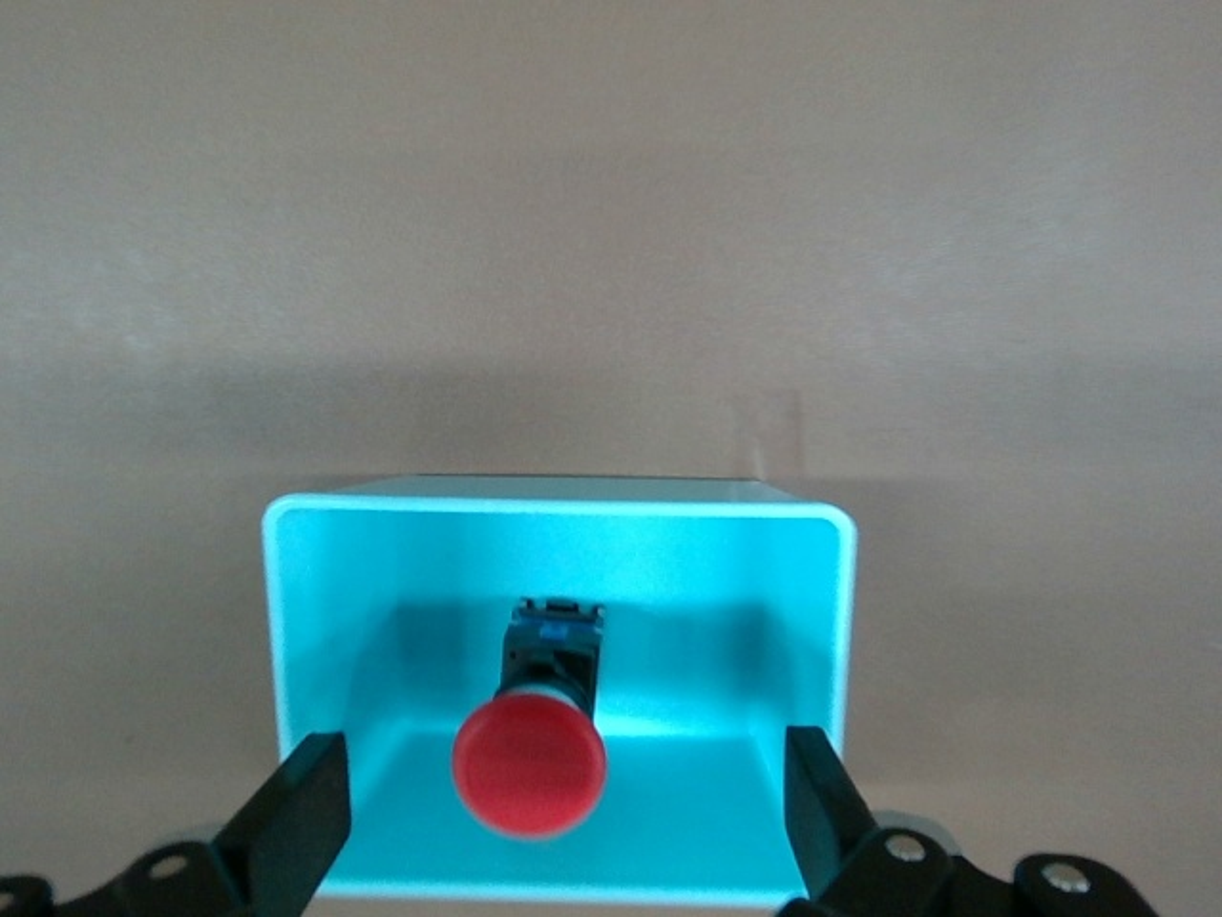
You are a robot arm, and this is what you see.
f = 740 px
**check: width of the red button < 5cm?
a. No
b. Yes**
b

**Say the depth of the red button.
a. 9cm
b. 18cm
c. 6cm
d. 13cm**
b

